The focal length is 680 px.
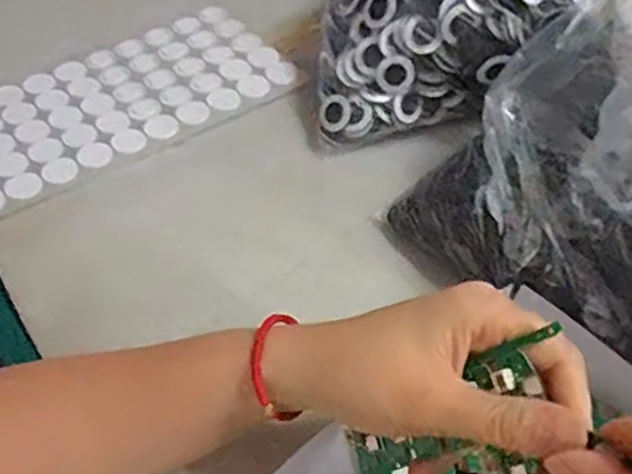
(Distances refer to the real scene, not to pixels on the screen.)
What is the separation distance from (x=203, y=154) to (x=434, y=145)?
0.583 ft

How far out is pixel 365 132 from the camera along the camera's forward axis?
53.0 centimetres

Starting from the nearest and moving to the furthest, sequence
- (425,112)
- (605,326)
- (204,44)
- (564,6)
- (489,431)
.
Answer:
(489,431)
(605,326)
(564,6)
(425,112)
(204,44)

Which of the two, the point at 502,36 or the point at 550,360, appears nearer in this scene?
the point at 550,360

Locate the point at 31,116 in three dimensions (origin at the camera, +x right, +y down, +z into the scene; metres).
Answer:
(-0.229, -0.096, 0.546)

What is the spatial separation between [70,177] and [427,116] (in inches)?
10.75

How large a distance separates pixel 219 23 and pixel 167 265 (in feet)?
0.904

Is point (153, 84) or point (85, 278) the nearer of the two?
point (85, 278)

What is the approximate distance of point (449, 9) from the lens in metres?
0.483

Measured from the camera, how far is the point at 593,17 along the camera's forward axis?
1.488 ft

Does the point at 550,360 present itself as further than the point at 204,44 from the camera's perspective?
No

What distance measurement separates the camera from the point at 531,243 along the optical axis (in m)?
0.432

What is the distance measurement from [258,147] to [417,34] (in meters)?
0.142

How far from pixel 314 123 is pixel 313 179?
0.055m

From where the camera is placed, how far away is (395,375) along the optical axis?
0.275 meters

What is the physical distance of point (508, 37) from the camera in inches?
19.03

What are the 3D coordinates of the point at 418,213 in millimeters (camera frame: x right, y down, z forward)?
(67, -14, 468)

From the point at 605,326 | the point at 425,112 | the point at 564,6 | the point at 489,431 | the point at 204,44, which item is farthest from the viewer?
the point at 204,44

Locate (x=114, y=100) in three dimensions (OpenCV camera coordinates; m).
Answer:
(-0.167, -0.111, 0.564)

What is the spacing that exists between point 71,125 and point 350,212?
9.19 inches

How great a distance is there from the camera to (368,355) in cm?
28.5

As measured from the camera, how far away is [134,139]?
533mm

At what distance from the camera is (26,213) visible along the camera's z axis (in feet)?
1.577
